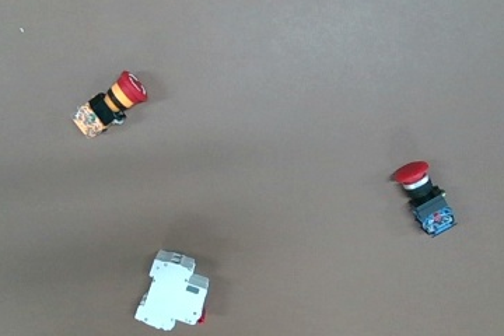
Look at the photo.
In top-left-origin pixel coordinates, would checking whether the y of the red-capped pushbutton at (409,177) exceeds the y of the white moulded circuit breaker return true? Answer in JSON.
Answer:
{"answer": "no"}
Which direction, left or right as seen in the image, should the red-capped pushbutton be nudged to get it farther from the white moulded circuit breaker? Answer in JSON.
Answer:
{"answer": "right"}
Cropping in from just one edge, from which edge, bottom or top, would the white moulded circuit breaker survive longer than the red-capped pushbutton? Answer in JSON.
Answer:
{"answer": "top"}
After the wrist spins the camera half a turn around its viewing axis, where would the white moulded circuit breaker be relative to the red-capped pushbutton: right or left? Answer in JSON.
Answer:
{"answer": "right"}
